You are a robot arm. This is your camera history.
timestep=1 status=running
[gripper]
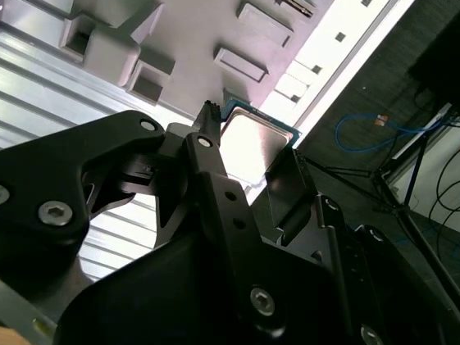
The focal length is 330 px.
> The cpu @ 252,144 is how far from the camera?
5.8 in
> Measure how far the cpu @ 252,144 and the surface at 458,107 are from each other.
44.8 in
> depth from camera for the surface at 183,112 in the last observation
15.2 in
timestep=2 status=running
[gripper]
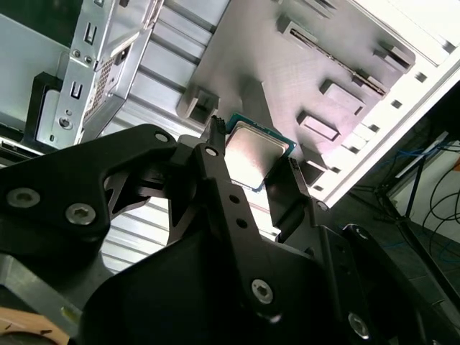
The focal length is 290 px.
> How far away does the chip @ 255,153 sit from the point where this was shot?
5.9 in
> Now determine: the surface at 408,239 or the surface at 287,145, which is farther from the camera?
The surface at 408,239
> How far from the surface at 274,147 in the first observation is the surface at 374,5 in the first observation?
10.2 in
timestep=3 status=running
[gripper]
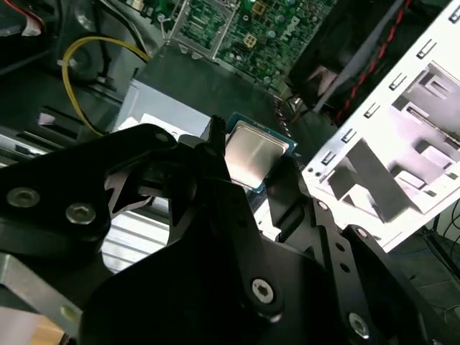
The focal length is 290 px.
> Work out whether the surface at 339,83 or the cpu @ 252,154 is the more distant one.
The surface at 339,83
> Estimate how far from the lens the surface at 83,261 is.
2.6 in
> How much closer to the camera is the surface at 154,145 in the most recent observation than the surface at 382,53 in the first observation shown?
42.9 in
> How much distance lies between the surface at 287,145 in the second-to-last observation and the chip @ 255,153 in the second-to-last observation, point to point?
0.7 in
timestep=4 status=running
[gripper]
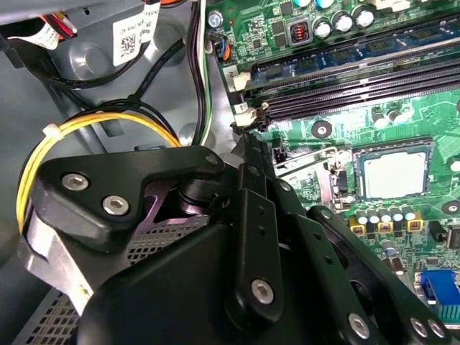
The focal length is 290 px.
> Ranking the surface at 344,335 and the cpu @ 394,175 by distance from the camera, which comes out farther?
The cpu @ 394,175
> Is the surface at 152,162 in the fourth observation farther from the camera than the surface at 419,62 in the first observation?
No
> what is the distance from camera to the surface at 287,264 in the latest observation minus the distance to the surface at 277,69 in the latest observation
-1.8 in
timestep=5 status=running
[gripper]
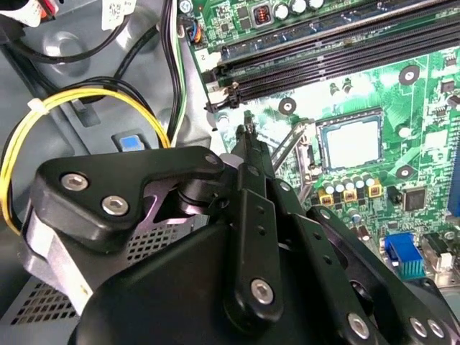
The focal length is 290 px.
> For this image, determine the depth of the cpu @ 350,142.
7.6 in
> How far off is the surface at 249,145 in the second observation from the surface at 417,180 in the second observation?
53.0 in
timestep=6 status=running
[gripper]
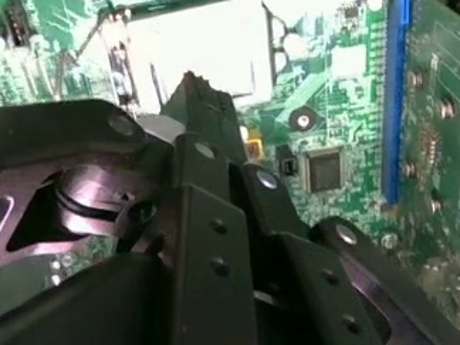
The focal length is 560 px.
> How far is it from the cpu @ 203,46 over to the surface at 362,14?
2.4 in
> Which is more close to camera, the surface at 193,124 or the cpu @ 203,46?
The surface at 193,124
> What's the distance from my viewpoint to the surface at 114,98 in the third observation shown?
13.9 in
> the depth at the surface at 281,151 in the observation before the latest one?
8.1 in
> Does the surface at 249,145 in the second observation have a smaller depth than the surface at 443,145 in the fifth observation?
Yes
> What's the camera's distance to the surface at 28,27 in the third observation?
9.6 in
